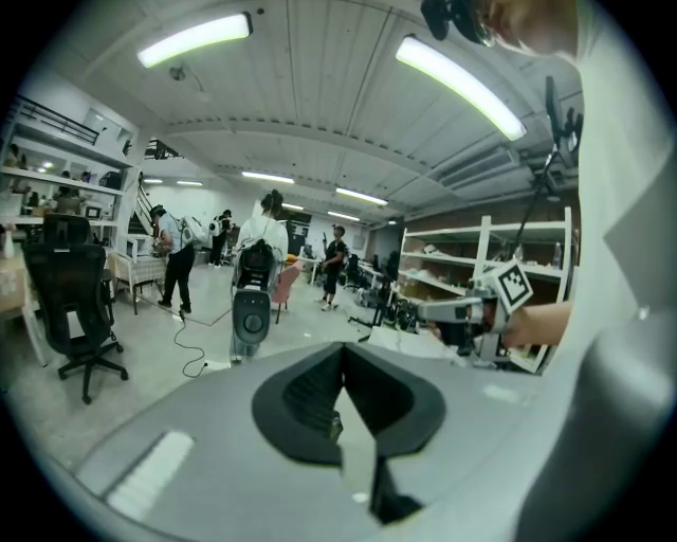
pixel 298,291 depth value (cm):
384.9
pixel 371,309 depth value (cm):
370.9
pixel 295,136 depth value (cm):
189.7
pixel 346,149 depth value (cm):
207.4
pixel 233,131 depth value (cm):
174.2
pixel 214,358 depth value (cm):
115.2
